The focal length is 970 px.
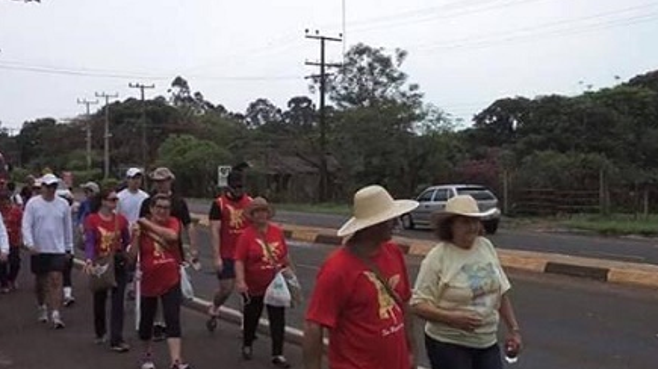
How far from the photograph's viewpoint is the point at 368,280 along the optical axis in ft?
14.5

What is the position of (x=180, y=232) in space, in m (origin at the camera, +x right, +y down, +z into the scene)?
(-1.34, 0.43, 8.83)

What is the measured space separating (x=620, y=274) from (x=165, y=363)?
908 centimetres

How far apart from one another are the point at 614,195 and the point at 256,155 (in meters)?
36.3

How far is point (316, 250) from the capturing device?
2272cm

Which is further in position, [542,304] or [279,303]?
[542,304]

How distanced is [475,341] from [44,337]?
7.03 metres

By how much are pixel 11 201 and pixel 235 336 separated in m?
7.21

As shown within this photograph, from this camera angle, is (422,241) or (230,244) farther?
(422,241)

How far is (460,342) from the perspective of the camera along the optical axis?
4.92m

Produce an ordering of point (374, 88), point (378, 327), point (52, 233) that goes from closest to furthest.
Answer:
point (378, 327)
point (52, 233)
point (374, 88)

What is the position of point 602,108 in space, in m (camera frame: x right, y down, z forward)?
(15.54, -4.33, 55.01)

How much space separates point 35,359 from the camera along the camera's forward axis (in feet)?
31.0

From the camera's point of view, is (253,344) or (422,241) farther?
(422,241)

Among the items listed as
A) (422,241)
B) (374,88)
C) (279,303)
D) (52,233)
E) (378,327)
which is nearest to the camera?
(378,327)

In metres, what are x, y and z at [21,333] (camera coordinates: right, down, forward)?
(-3.50, 1.70, 11.12)

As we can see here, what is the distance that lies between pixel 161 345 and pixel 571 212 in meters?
31.4

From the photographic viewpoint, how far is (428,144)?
53023mm

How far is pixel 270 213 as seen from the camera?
8759 millimetres

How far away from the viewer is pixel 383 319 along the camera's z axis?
4.42 metres

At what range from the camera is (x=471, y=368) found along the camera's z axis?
4.96m

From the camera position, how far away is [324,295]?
14.3 feet

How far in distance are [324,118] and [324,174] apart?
3588mm
